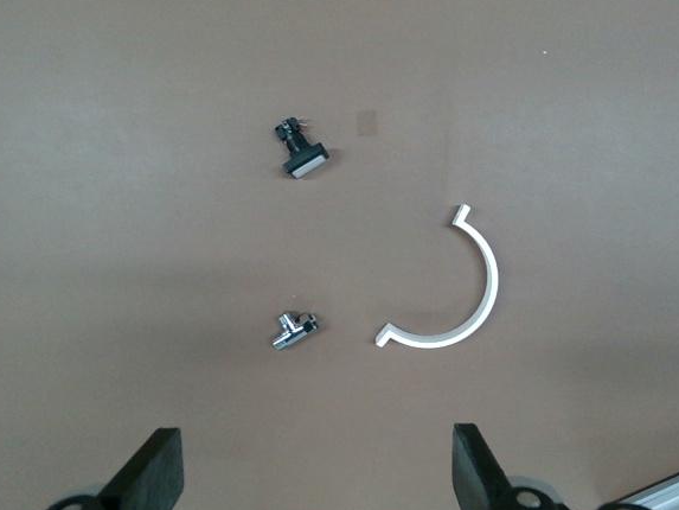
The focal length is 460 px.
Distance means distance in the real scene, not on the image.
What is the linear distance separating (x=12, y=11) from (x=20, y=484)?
60.3 cm

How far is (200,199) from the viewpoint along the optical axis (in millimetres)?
561

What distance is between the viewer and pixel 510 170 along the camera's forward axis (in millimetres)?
533

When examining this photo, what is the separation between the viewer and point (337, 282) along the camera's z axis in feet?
1.840

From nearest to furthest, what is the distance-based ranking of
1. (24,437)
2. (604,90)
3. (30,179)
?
(604,90) → (30,179) → (24,437)

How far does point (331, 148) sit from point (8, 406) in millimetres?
541

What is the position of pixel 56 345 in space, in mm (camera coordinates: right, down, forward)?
(-366, 117, 595)

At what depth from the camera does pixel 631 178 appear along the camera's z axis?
52.4 centimetres

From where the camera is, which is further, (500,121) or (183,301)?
(183,301)

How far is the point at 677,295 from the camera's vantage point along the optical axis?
0.535m

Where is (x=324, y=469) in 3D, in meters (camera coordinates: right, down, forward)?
(-0.020, 0.278, 0.589)

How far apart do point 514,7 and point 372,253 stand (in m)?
0.320

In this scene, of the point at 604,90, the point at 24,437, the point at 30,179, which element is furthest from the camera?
the point at 24,437

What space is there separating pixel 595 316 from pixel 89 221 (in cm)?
63.1

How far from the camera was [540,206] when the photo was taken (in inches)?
21.06

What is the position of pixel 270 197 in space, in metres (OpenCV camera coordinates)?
(-0.082, -0.069, 0.555)

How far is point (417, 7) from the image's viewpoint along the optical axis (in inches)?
20.45

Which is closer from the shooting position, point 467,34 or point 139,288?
point 467,34

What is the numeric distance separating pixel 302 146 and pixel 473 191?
20.6 centimetres

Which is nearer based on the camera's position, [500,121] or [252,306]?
[500,121]

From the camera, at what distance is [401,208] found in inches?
21.49

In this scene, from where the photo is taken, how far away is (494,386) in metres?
0.562

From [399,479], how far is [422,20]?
56.0 cm
